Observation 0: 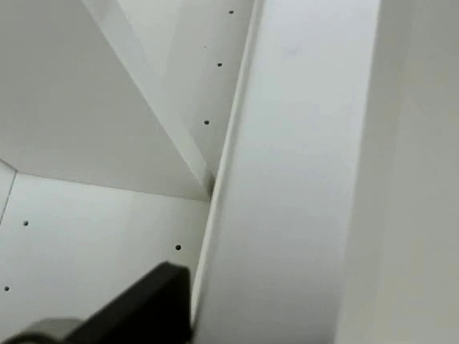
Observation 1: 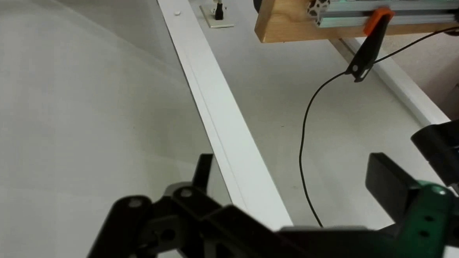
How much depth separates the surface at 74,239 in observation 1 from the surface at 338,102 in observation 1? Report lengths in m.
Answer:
I'd say 0.36 m.
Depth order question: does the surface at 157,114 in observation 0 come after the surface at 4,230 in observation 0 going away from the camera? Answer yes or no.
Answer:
no
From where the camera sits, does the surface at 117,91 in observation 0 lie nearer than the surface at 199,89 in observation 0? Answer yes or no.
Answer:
yes
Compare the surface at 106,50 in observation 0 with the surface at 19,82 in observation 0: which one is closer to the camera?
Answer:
The closer one is the surface at 106,50 in observation 0.
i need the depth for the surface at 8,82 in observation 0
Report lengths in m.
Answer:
0.42 m, roughly.
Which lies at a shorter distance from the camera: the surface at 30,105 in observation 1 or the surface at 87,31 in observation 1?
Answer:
The surface at 30,105 in observation 1 sits closer.
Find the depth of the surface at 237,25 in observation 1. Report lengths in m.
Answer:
Its depth is about 1.03 m.
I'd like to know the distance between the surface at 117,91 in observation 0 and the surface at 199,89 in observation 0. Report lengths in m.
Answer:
That's roughly 0.29 m.
